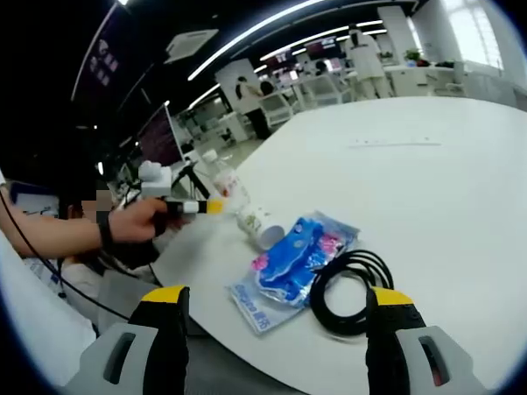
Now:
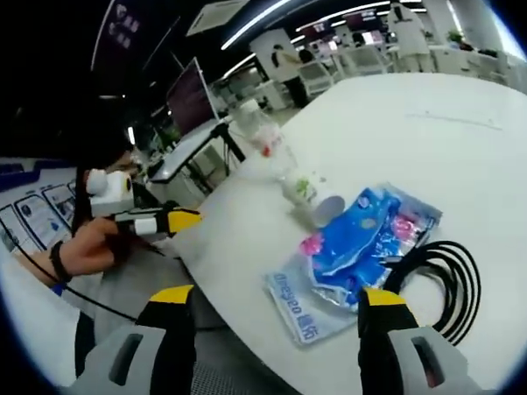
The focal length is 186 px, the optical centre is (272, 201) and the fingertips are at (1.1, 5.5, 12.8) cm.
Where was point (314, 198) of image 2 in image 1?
[259, 228]
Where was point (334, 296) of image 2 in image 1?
[276, 295]
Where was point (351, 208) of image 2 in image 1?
[289, 234]
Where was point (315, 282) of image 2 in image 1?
[261, 286]
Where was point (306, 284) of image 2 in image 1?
[256, 289]
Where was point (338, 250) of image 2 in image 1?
[277, 264]
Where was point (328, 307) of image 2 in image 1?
[274, 304]
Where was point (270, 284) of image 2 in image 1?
[232, 292]
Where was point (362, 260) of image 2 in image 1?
[296, 269]
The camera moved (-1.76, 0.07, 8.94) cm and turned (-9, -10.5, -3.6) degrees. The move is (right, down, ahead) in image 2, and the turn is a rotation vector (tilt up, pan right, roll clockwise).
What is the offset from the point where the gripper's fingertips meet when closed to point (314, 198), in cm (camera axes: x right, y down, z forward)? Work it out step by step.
Same point in image 1: (259, 228)
Lens distortion: small
Corrected for the turn = (259, 228) rotated by (9, 10.5, 3.6) degrees = (292, 199)
Shift in x = 292 - 314 = -22 px
Pixels from centre = 292 - 272 = 20 px
Depth = (focal length · move right - pixels from centre · move ahead) / shift = (186 · (-1.76) - 20 · 8.94) / (-22) = (-327.36 - 178.8) / (-22) = -506.16 / (-22) = 23.0 cm
Right of the camera = (x - centre x) · depth / focal length = (314 - 272) · 23.0 / 186 = 5.2 cm
Down from the camera = (y - centre y) · depth / focal length = (198 - 201) · 23.0 / 186 = -0.4 cm
Offset = (right, down, depth) - fingertips = (5.2, -0.4, 23.0) - (1.1, 5.5, 12.8) = (4.1, -5.9, 10.2) cm
Between the fingers? no
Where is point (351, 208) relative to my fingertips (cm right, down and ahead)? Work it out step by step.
Same point in image 1: (289, 234)
Lens distortion: too large to triangulate
Depth by eye ≈ 22.8 cm
Right of the camera ≈ 10.3 cm
Down from the camera ≈ 1.0 cm
Offset = (right, down, depth) - fingertips = (10.3, 1.0, 22.8) - (1.1, 5.5, 12.8) = (9.2, -4.5, 10.0) cm
Between the fingers? no
